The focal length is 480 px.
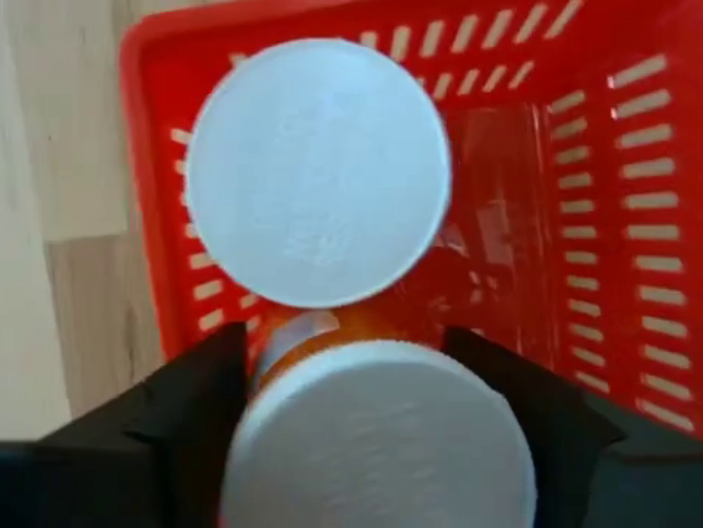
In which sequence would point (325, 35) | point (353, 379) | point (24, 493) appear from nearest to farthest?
point (24, 493) < point (353, 379) < point (325, 35)

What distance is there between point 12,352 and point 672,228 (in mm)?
193

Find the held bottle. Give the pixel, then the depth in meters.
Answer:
[377,426], 0.065 meters

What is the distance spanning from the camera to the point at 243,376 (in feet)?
0.311

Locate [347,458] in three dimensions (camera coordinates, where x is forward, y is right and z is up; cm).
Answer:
(6.4, -0.1, -2.6)

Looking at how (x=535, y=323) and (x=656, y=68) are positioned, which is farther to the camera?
(x=535, y=323)

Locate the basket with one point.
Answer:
[504,213]

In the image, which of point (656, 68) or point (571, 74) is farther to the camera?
point (571, 74)

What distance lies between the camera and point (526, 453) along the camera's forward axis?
70mm

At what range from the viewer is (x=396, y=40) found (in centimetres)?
10.6

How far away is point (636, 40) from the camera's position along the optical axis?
11.2cm

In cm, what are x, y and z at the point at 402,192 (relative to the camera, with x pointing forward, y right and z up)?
(8.0, 0.8, 1.2)

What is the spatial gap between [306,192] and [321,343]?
0.081ft

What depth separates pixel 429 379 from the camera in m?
0.066

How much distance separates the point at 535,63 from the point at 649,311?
69mm

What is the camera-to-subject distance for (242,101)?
0.077m

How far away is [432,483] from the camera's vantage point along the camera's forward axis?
0.066 m

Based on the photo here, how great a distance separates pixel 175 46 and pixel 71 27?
0.080m

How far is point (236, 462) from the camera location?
62mm
